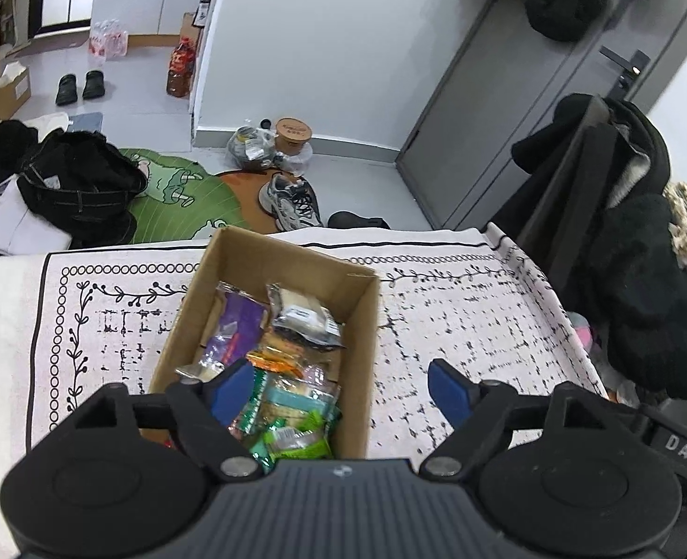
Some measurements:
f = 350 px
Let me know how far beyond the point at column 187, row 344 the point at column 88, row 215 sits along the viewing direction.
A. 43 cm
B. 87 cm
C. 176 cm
A.

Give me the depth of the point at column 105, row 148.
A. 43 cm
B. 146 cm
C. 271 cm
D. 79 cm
D.

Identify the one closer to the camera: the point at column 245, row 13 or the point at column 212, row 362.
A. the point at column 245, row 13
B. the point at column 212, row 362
B.

